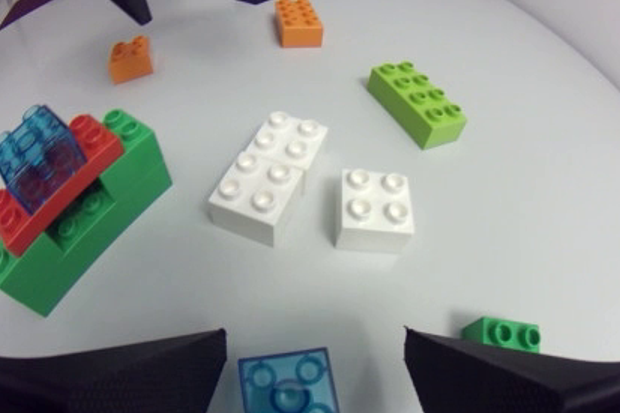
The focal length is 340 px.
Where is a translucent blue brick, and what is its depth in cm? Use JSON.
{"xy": [291, 409], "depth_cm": 10.4}
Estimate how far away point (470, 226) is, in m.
0.169
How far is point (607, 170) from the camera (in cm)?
22.1
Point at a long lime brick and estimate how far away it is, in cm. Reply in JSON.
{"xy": [431, 117], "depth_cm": 17.7}
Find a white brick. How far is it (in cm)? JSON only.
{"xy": [374, 214], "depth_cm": 14.2}
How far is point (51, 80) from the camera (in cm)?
20.5
